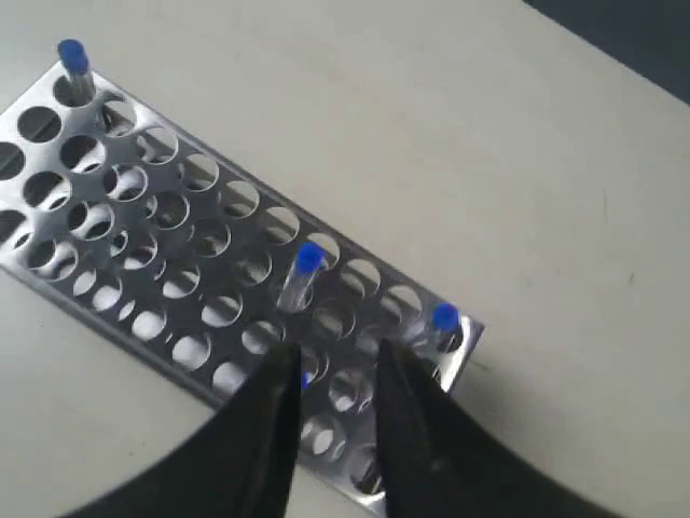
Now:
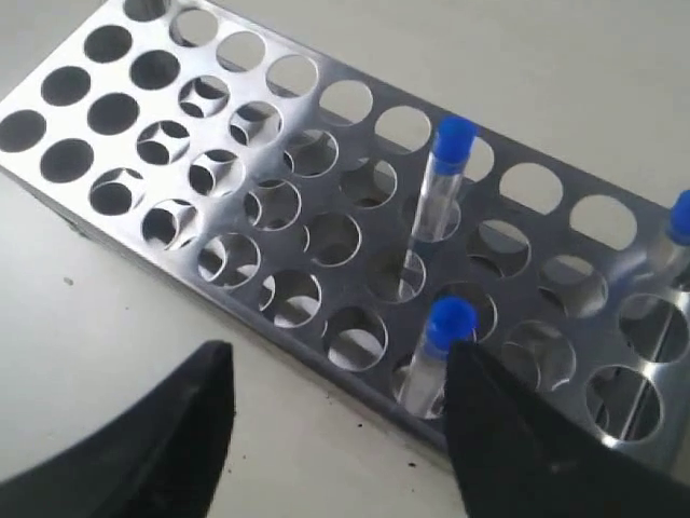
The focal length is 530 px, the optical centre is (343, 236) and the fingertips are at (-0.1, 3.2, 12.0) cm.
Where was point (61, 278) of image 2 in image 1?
out of view
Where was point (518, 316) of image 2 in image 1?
[341, 366]
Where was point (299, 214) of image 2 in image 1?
[197, 285]
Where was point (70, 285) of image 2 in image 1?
out of view
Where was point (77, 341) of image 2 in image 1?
out of view
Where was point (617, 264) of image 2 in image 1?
[406, 333]
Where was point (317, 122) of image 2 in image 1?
[216, 213]
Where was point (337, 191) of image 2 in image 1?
[228, 269]
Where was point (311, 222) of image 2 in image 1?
[205, 291]
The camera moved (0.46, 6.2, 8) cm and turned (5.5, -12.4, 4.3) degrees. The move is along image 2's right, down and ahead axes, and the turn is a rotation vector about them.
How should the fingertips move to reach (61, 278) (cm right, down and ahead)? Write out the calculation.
Match in image 1: out of view, so can't triangulate
Estimated depth: about 28.1 cm
Right of the camera: about -14.8 cm
Down from the camera: about 2.2 cm
From the fingertips = (right, down, depth) - fingertips = (-14.8, 2.2, 28.1) - (-0.1, 3.2, 12.0) = (-14.7, -1.0, 16.1) cm
Would closing now pinch that exact spot? no
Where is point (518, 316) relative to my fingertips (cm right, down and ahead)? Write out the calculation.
Match in image 1: (341, 366)
Lens distortion: small
Corrected for the turn = (341, 366) rotated by (-5.5, 12.4, -4.3) degrees = (472, 421)
Shift in y = 421 - 316 = 105 px
Pixels from centre = 421 - 236 = 185 px
Depth = (focal length * move down - pixels from centre * move ahead) / shift = (530 * 6.2 - 185 * 8) / 105 = (3286 - 1480) / 105 = 1806 / 105 = 17.2 cm
Right of the camera = (x - centre x) * depth / focal length = (518 - 343) * 17.2 / 530 = 5.7 cm
Down from the camera = (y - centre y) * depth / focal length = (316 - 236) * 17.2 / 530 = 2.6 cm
From the fingertips = (right, down, depth) - fingertips = (5.7, 2.6, 17.2) - (-0.1, 3.2, 12.0) = (5.8, -0.6, 5.2) cm
Would closing now pinch that exact spot? no
